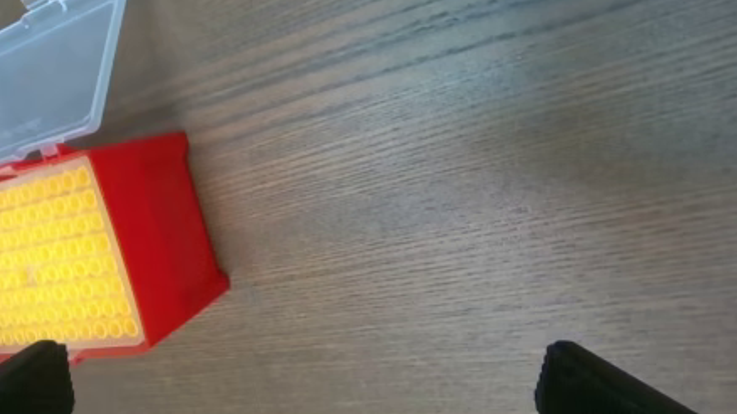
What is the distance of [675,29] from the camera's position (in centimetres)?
18.5

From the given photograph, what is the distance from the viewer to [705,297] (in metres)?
0.201

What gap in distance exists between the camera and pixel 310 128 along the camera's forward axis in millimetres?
233

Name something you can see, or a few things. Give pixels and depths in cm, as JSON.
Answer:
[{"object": "tip box", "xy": [56, 261], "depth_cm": 22.4}]

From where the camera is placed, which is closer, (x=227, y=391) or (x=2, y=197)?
(x=2, y=197)

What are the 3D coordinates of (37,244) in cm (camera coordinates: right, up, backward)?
(-14.4, -1.7, -22.5)

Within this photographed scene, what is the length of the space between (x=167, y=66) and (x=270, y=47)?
5.6cm

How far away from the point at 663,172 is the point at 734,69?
0.037 metres

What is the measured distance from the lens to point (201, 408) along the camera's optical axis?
0.294 metres

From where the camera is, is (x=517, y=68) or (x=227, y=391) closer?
(x=517, y=68)

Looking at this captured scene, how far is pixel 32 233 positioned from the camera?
0.734 ft

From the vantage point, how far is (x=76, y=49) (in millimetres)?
250

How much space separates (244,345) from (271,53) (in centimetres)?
14.3

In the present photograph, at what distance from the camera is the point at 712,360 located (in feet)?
0.675

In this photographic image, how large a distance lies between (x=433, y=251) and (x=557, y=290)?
4.8 cm

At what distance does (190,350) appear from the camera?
286 millimetres

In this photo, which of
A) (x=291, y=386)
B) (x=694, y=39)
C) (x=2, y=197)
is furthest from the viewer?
(x=291, y=386)

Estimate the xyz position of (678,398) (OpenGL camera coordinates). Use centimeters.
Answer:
(10.9, -6.7, -21.3)
